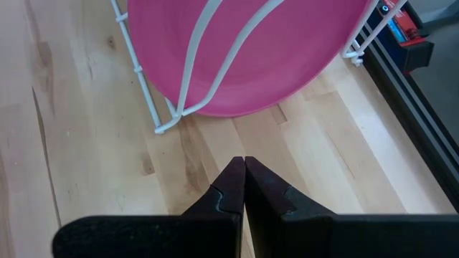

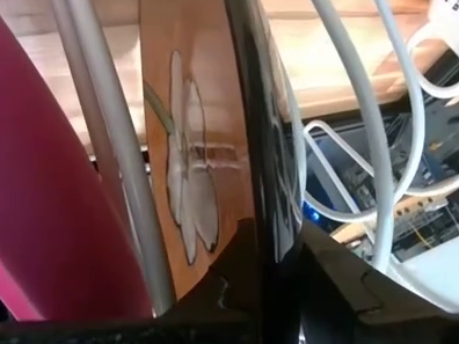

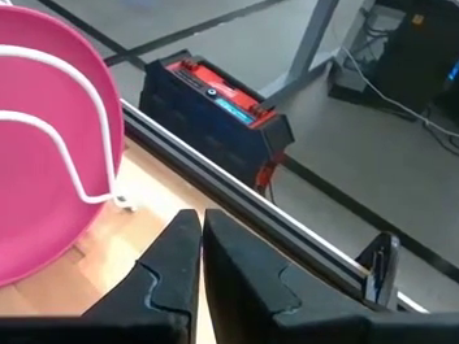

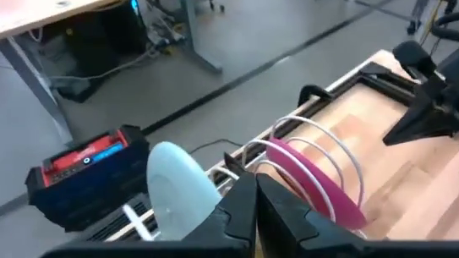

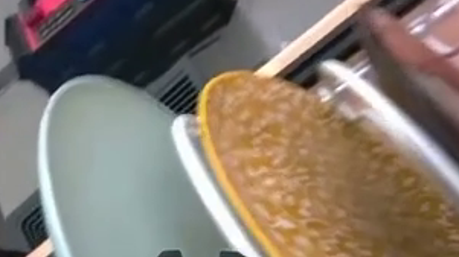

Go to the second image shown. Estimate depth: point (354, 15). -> 289 mm.
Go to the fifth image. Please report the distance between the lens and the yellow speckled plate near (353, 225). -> 268 mm.
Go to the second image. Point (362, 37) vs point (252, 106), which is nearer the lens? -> Point (252, 106).
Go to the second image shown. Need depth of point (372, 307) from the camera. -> 59 mm.
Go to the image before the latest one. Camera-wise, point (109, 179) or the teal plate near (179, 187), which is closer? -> The teal plate near (179, 187).
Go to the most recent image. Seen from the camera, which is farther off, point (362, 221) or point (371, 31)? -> Point (362, 221).
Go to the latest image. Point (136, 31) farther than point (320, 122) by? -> 929 mm.
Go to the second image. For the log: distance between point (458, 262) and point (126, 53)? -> 246 mm.
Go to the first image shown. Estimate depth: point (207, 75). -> 202 mm.
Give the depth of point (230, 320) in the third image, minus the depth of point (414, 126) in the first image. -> -175 mm.
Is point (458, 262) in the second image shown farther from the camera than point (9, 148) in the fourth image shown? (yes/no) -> No.
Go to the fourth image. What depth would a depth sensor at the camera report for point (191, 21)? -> 2164 mm.
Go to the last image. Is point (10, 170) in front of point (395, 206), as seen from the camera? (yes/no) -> No.
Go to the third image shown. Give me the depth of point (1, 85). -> 262 mm.
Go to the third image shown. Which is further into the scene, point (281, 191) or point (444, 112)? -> Point (444, 112).
